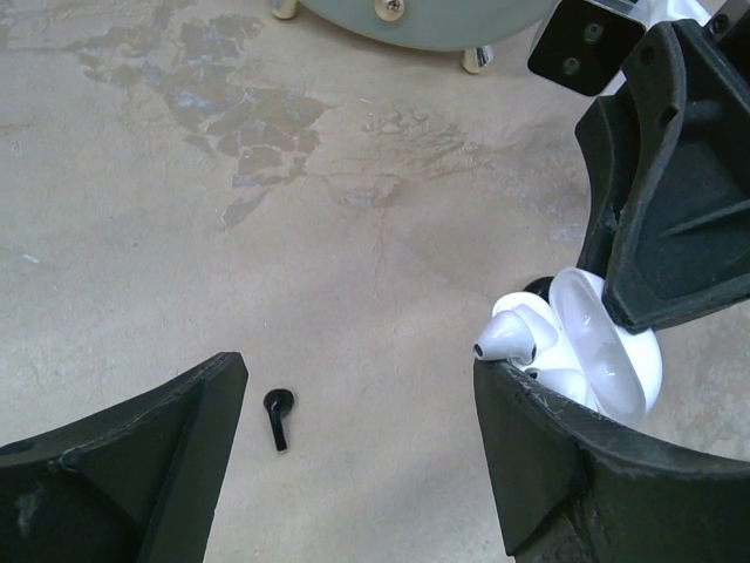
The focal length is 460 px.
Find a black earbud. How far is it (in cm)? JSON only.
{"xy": [279, 399], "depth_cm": 24.7}
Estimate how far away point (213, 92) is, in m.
0.311
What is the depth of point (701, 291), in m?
0.129
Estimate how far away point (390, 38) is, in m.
0.325
